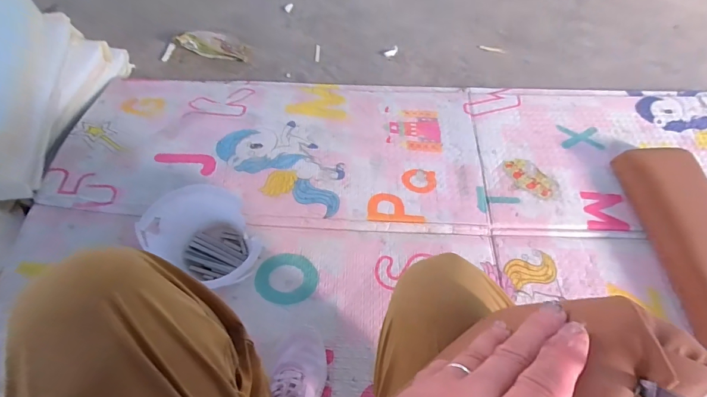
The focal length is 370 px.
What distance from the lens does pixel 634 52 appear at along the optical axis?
1070 millimetres

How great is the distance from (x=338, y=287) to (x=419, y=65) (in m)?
0.675

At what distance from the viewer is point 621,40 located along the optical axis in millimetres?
1098

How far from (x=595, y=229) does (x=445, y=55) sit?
0.600 m

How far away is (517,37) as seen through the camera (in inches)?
43.34

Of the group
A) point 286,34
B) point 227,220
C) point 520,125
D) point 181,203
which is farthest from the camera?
point 286,34

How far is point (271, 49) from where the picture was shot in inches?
42.24

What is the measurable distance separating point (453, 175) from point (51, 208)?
0.823 meters

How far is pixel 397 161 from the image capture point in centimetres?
84.4

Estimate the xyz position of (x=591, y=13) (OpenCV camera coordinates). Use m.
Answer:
(0.764, -0.594, 1.194)

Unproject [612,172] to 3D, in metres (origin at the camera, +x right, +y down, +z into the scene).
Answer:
(0.578, -0.058, 0.829)

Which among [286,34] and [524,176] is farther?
[286,34]

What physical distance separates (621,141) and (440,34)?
1.843 feet

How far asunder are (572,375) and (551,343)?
0.057 ft

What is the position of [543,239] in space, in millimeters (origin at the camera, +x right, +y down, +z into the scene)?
(391, 84, 767)

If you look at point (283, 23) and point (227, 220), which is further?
point (283, 23)

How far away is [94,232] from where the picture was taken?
745 millimetres

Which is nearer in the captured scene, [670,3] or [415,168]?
[415,168]

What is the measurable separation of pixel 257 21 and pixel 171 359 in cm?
106.8

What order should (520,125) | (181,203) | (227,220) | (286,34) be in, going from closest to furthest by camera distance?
(181,203) → (227,220) → (520,125) → (286,34)

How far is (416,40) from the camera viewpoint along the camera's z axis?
109.1 centimetres

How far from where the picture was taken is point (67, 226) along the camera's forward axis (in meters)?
0.724

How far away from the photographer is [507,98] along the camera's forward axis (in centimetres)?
95.3
